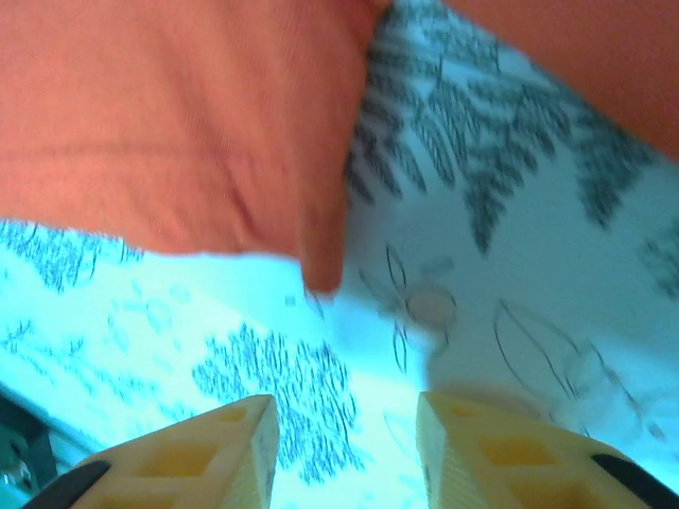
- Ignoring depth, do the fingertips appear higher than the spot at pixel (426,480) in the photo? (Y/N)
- Y
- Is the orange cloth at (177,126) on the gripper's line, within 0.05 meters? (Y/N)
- N
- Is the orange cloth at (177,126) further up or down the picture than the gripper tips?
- Up
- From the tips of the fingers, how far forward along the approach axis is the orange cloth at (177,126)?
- Roughly 2.0 centimeters
